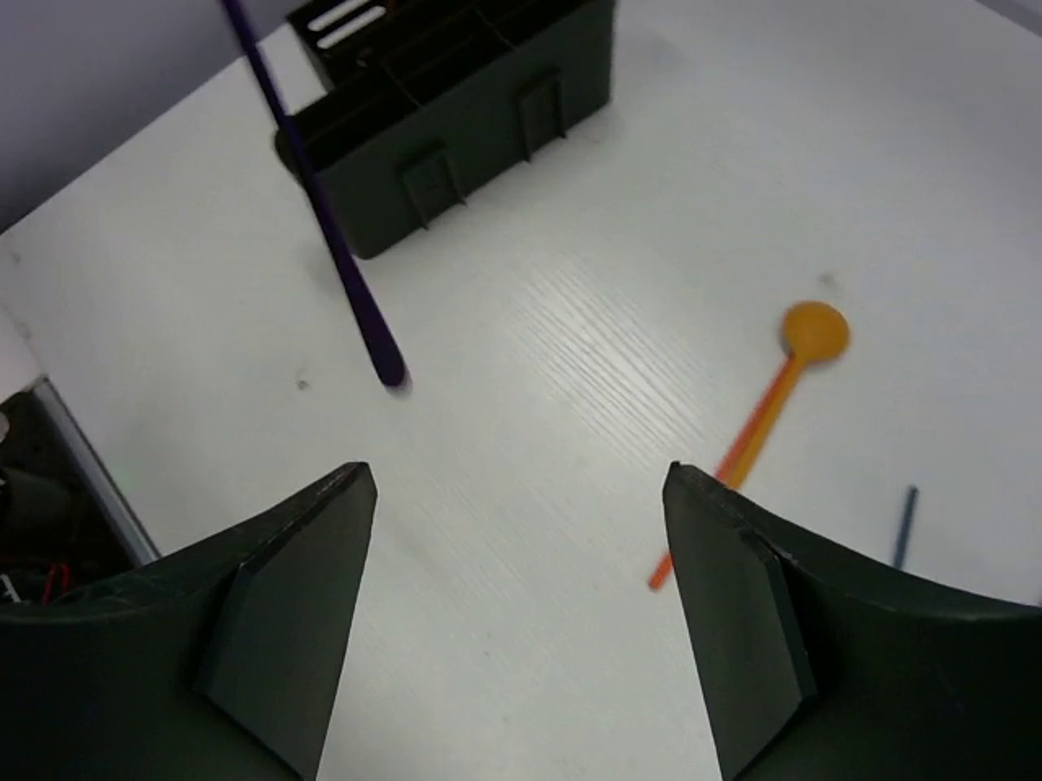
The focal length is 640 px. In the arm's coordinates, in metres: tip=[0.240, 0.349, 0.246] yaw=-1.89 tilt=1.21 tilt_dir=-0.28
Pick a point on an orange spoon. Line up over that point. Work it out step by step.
Orange spoon: at (762, 428)
Going straight down, the gripper lands at: (566, 565)
Gap right in the image ≈ 0.121 m
Gap up in the image ≈ 0.078 m
Image right, in the arm's axes = (cos(yaw), sin(yaw)) = (cos(-1.89), sin(-1.89)) = (-0.314, -0.949)
Image up, in the arm's axes = (-sin(yaw), cos(yaw)) = (0.949, -0.314)
Move = gap right · image right + gap up · image up = 0.121 · (-0.314, -0.949) + 0.078 · (0.949, -0.314) = (0.036, -0.139) m
Target = tip + move = (0.240, 0.349) + (0.036, -0.139) = (0.276, 0.210) m
Length of the move = √(0.036² + (-0.139)²) = 0.144 m
Lined up before the move (within 0.02 m)? 0.144 ≥ 0.02, so no
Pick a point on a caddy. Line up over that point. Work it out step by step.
Caddy: at (456, 100)
Going straight down, the gripper lands at: (566, 565)
Gap right in the image ≈ -0.053 m
Gap up in the image ≈ 0.262 m
Image right, in the arm's axes = (cos(yaw), sin(yaw)) = (cos(-1.89), sin(-1.89)) = (-0.314, -0.949)
Image up, in the arm's axes = (-sin(yaw), cos(yaw)) = (0.949, -0.314)
Move = gap right · image right + gap up · image up = -0.053 · (-0.314, -0.949) + 0.262 · (0.949, -0.314) = (0.265, -0.032) m
Target = tip + move = (0.240, 0.349) + (0.265, -0.032) = (0.505, 0.317) m
Length of the move = √(0.265² + (-0.032)²) = 0.267 m
Lined up before the move (within 0.02 m)? 0.267 ≥ 0.02, so no
